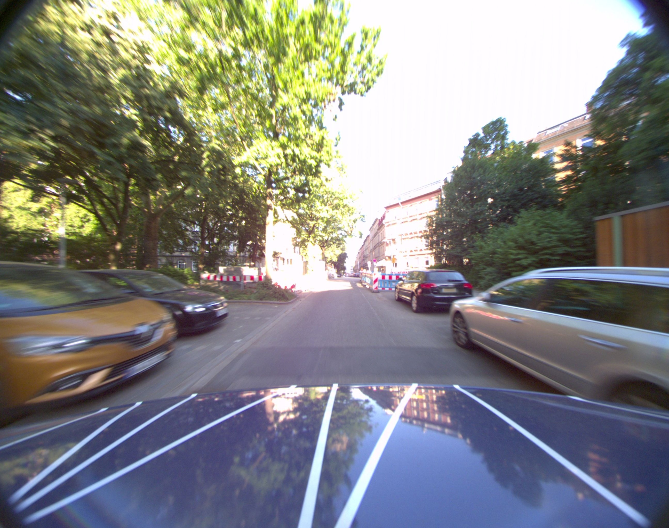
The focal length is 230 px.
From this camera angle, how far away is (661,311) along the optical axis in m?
1.73

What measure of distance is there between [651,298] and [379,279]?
1189 centimetres

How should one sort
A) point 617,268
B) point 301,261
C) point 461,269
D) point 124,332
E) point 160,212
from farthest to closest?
point 301,261
point 461,269
point 160,212
point 617,268
point 124,332

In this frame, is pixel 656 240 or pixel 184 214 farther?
pixel 184 214

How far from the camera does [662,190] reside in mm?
8448

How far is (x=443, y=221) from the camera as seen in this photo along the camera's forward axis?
1600 cm

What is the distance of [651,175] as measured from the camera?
9447 millimetres

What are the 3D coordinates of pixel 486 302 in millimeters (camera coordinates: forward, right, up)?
(3556, 2285, -545)

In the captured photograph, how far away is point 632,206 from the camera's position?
31.9 ft

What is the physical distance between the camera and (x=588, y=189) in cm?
972

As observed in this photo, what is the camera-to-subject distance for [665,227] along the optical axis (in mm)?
5815

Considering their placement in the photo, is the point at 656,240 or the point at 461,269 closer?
the point at 656,240

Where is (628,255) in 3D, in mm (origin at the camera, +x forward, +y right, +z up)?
(6586, 8193, 319)

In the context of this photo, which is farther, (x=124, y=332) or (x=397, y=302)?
(x=397, y=302)

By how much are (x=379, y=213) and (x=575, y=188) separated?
53211mm

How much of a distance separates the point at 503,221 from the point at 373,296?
10.5m

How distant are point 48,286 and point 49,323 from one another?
1.23 metres

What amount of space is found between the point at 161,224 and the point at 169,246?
11.1 metres

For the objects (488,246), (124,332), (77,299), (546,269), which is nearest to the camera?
(124,332)

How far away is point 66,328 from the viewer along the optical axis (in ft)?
8.58

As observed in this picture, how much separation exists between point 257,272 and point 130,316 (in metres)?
12.2

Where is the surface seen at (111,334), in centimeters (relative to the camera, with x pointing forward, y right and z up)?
(281, -269, -81)

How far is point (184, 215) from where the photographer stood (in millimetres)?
20131
